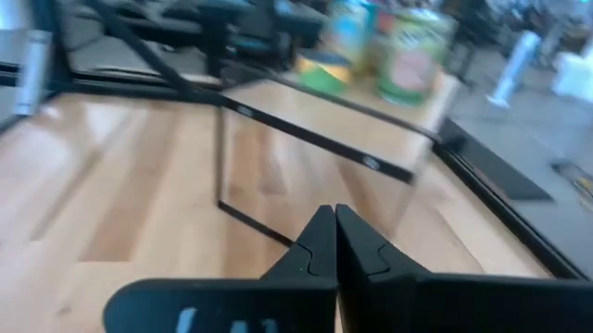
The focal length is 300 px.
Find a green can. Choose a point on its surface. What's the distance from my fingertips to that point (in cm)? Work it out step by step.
Where the fingertips would meet: at (328, 220), depth: about 10.9 cm
Green can: at (422, 30), depth: about 32.8 cm
Forward = object depth - fingertip depth = 32.8 - 10.9 = 21.9 cm
Right of the fingertips: about 12.5 cm
Down from the fingertips: about -17.0 cm
Total distance = sqrt(forward^2 + right^2 + down^2) = sqrt(21.9^2 + 12.5^2 + (-17.0)^2) = 30.4 cm
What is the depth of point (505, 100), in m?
3.972
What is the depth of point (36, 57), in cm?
50.7
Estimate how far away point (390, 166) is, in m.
0.241
